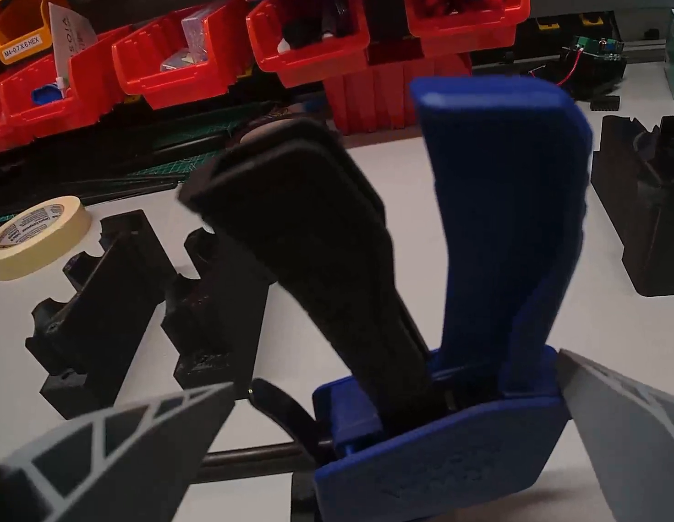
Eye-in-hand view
<question>I want to know how far pixel x=79, y=385 is from pixel x=505, y=302. I need it in centimeters.</question>
<answer>23.4 centimeters</answer>
<question>Depth of pixel x=650, y=492 from the viewer, in centimeters?</question>
<answer>6.4 centimeters</answer>
<question>Report the depth value at pixel x=79, y=385. I need it in centimeters.</question>
<answer>23.8 centimeters</answer>
<question>Find the real distance, not the image one, between pixel x=650, y=492 and pixel x=244, y=470. I need it in centimeters.</question>
<answer>11.6 centimeters</answer>
<question>Camera-to-pixel x=244, y=470 range, in centimeters?</question>
<answer>14.1 centimeters</answer>
<question>What's the distance from my viewpoint to pixel x=500, y=68, in centimeters?</question>
<answer>57.6 centimeters</answer>
